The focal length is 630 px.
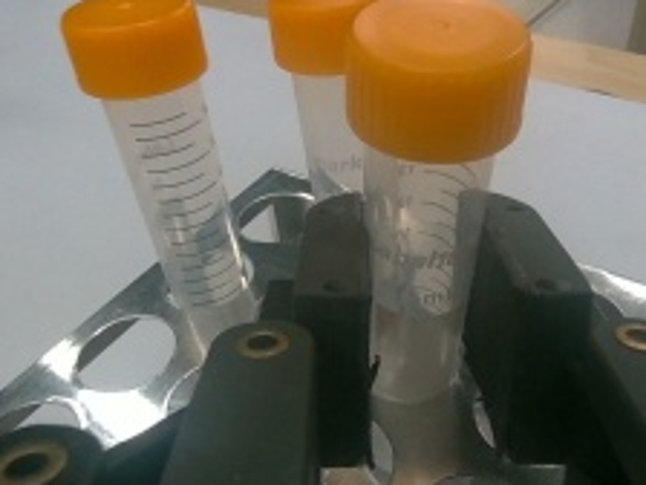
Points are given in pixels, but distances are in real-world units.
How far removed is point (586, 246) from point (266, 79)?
21.2 cm

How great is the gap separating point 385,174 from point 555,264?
2.7cm

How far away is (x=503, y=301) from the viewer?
3.05 inches

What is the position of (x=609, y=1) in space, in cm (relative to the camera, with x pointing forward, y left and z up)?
(221.2, -104.5, 87.7)

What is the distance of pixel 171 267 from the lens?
0.124m

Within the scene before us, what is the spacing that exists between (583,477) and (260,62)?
0.350 meters

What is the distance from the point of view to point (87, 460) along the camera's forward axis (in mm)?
60

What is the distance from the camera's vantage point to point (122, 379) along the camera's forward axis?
0.119m

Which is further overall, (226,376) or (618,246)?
(618,246)

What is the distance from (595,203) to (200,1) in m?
0.394

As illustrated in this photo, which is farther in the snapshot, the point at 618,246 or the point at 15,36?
the point at 15,36

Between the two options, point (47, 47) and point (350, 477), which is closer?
point (350, 477)

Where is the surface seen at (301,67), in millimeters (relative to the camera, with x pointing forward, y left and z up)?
(106, 3, 29)

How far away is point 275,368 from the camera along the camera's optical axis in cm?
6.9

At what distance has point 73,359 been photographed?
12.3 cm

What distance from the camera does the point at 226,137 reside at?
12.80 inches

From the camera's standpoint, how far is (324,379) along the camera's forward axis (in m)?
0.078
